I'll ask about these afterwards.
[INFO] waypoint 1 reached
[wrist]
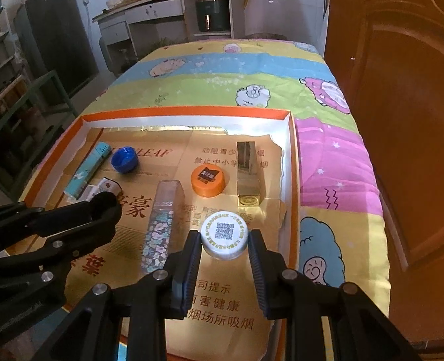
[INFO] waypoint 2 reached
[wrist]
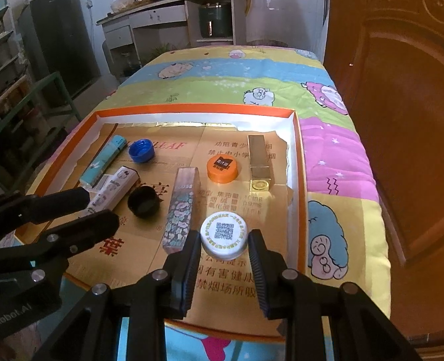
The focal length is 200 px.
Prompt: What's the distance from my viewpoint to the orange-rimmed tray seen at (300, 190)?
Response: 15.6 cm.

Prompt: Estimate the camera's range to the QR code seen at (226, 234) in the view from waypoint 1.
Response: 11.7 cm.

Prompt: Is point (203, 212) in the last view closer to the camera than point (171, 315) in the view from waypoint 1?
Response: No.

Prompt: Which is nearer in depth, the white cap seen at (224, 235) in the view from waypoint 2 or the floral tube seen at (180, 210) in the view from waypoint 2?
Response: The white cap.

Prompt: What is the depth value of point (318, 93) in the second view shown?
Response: 30.5 cm.

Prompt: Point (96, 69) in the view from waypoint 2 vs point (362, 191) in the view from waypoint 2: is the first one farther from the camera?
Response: Yes.

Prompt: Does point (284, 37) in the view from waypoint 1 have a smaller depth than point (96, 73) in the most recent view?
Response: Yes.

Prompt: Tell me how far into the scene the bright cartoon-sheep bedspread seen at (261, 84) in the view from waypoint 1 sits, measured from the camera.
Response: 29.5 cm.

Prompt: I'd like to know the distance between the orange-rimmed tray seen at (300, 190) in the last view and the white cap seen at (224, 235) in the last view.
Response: 7.7 cm.

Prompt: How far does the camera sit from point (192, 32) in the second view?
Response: 119.7 cm.

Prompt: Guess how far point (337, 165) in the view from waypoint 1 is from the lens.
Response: 18.8 cm.

